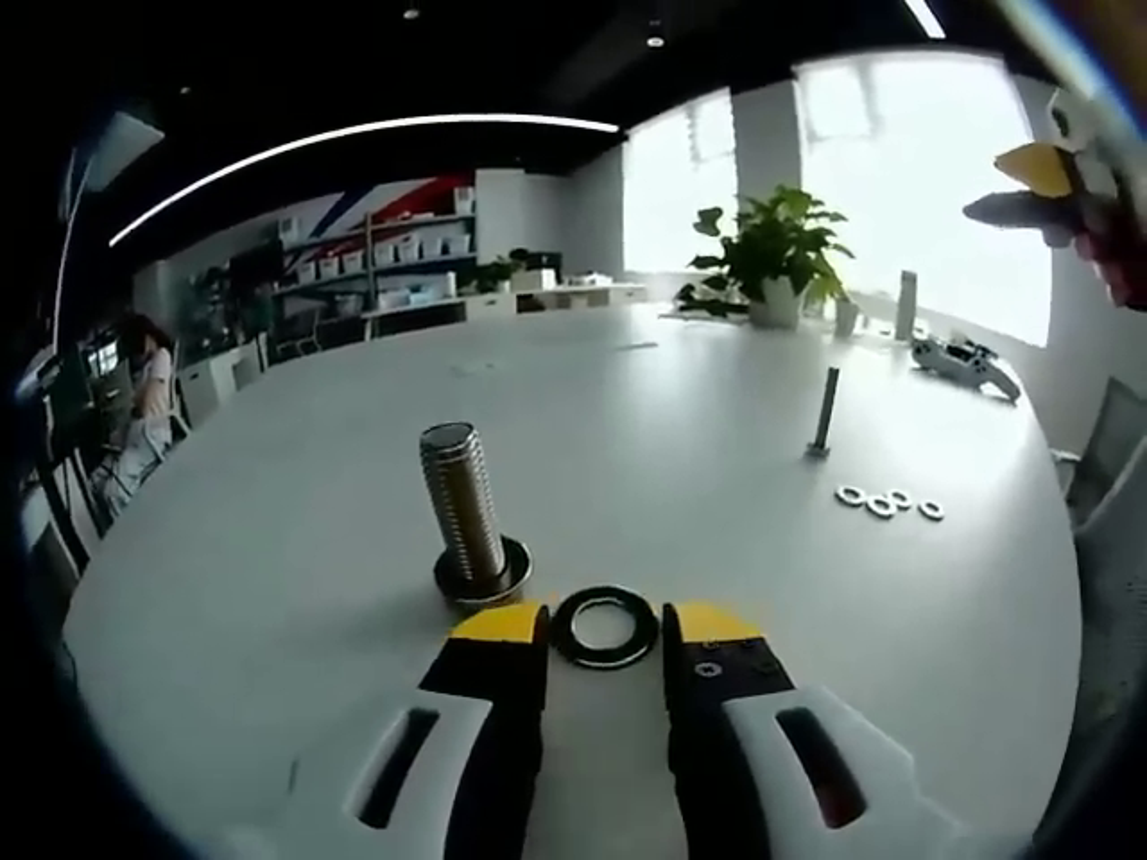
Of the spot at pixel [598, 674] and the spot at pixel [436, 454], the spot at pixel [598, 674] is lower.
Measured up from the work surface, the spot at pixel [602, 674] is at 0.00m.
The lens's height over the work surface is 0.11m.
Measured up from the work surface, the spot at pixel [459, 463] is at 0.06m.
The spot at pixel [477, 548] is 0.03m above the work surface.
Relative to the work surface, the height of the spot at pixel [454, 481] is 0.05m.
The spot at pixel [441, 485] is 0.05m above the work surface.
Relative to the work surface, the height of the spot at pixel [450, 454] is 0.06m.
